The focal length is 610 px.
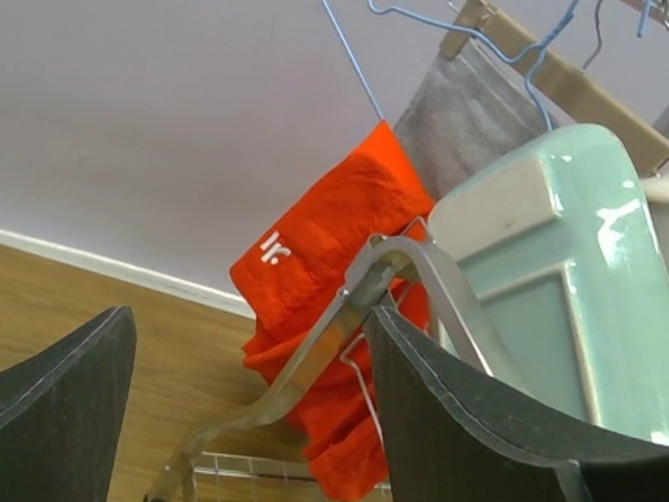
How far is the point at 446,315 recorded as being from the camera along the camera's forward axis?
0.27m

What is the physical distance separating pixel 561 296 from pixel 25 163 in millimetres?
630

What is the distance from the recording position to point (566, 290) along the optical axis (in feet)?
0.92

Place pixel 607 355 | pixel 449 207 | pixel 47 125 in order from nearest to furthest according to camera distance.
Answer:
pixel 607 355 < pixel 449 207 < pixel 47 125

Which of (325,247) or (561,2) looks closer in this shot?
(325,247)

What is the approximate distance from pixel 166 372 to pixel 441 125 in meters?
0.41

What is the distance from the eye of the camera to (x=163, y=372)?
0.69m

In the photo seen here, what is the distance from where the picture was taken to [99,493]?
4.65 inches

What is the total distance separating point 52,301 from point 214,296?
0.735 feet

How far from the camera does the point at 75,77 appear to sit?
0.64 m

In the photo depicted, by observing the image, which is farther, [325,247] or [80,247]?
[80,247]

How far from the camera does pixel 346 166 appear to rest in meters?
0.56

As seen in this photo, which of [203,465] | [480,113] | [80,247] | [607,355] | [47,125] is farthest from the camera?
[80,247]

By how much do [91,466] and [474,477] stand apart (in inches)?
2.90

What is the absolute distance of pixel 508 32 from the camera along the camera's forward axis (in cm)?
51.9

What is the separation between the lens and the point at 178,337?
0.75 meters

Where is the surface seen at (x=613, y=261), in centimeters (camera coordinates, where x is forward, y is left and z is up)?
(27.9, -12.1, -0.5)

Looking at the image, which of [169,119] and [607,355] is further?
[169,119]

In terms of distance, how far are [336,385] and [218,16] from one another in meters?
0.39

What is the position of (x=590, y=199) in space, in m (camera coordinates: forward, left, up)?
(0.295, -0.118, 0.024)

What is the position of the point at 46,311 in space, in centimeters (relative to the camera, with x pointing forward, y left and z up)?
(67.2, 33.0, -7.0)

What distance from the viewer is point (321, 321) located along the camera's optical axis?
1.187 ft

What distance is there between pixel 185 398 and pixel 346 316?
1.298 feet
